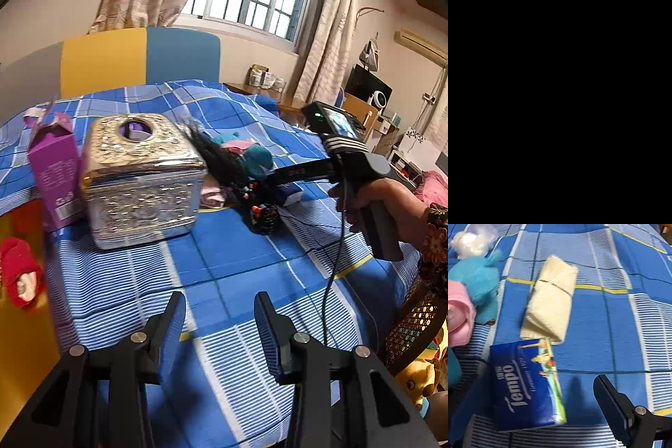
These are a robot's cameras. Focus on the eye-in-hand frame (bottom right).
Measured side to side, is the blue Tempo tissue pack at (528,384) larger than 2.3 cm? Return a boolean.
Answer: true
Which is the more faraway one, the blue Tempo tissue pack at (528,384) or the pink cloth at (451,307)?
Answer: blue Tempo tissue pack
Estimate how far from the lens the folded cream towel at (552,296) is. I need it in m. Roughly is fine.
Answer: 0.17
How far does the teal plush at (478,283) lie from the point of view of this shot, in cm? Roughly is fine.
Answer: 13
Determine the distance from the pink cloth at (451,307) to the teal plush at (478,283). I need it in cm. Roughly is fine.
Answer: 4
